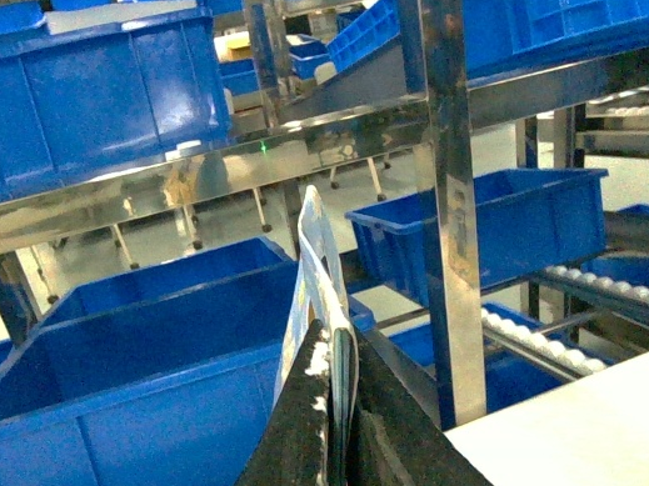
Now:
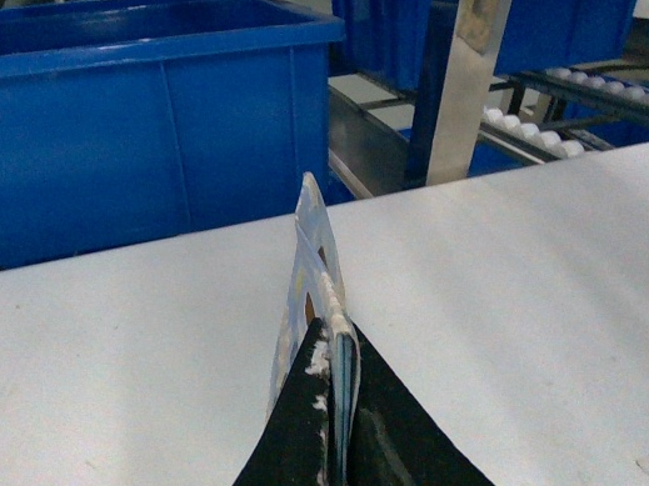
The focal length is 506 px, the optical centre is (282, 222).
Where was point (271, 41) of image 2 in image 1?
hidden
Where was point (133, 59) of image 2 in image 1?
[234, 366]
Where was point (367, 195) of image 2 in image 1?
hidden
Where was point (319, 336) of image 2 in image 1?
on the gripper
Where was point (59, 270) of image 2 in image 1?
out of view
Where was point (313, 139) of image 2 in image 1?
hidden
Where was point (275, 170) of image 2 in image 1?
hidden
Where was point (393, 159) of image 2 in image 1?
[428, 392]
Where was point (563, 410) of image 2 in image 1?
out of view
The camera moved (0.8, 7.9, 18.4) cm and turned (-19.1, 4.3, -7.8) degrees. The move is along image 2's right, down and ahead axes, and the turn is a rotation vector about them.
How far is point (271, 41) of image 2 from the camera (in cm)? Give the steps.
Same point in image 1: hidden, so can't triangulate
Estimated depth ≈ 38.5 cm
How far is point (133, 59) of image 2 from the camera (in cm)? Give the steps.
Same point in image 1: (234, 366)
Lens distortion: small
Without the rotation = (234, 366) rotated by (19.1, -4.3, 7.8) degrees = (190, 184)
Disparity in y = 184 − 59 = 125 px
Pixels from centre = 184 − 222 = -38 px
Depth = (focal length × move down − pixels from centre × move ahead) / disparity = (506 × 7.9 − (-38) × 18.4) / 125 = (3997.4 − (-699.2)) / 125 = 4696.6 / 125 = 37.6 cm
